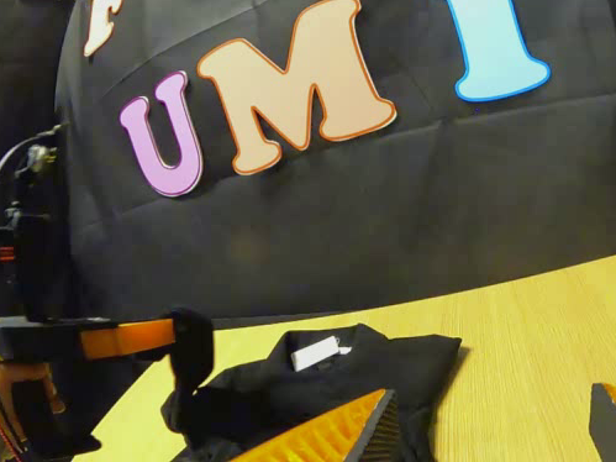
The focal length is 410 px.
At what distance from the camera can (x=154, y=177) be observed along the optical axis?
0.931 m

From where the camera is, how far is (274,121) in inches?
29.65

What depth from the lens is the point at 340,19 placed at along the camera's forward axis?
2.123 ft

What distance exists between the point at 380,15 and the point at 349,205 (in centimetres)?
39.2

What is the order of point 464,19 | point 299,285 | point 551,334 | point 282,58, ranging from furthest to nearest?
point 299,285 > point 282,58 > point 464,19 > point 551,334

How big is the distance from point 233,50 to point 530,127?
596mm

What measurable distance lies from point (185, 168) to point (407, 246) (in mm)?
530

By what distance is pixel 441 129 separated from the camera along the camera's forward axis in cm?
63.3

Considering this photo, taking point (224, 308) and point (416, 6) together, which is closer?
point (416, 6)

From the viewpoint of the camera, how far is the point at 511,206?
2.019 feet

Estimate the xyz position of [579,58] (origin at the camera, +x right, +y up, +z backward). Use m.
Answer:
(0.402, 0.335, -0.497)

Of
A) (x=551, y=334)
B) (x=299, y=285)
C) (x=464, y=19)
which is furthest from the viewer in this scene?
(x=299, y=285)

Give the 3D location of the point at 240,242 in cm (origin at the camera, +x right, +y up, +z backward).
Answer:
(-14.9, -2.5, -87.0)

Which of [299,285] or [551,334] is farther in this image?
[299,285]

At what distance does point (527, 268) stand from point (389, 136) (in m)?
0.360

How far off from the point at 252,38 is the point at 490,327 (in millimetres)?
734

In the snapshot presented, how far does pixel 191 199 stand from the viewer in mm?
891

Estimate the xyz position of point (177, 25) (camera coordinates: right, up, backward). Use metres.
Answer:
(-0.370, 0.526, -0.818)

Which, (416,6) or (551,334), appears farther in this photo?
(416,6)

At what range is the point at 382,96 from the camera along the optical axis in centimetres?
65.9

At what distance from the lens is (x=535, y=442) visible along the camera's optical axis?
282 millimetres

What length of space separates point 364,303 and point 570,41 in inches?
26.16

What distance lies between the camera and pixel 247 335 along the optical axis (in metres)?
0.812
